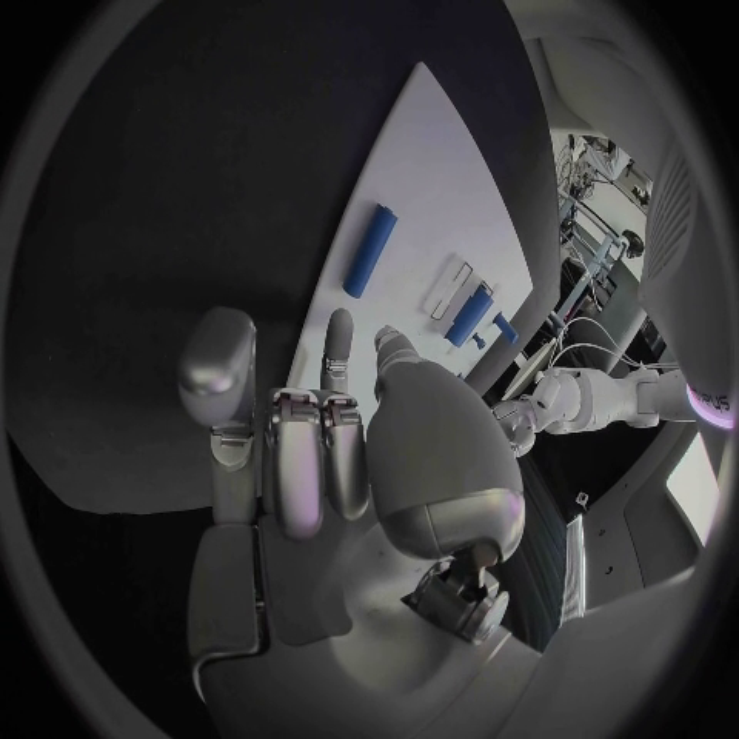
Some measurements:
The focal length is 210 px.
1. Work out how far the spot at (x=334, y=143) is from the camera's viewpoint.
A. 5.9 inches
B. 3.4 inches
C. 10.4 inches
B
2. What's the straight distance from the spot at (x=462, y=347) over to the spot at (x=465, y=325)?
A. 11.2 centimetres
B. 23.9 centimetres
A
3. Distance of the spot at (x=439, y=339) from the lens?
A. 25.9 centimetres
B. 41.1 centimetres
A
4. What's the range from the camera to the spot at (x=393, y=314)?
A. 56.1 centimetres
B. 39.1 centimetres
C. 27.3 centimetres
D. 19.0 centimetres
D
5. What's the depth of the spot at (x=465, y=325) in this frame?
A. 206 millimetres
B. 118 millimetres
A
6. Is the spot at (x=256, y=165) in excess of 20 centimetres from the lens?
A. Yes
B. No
B
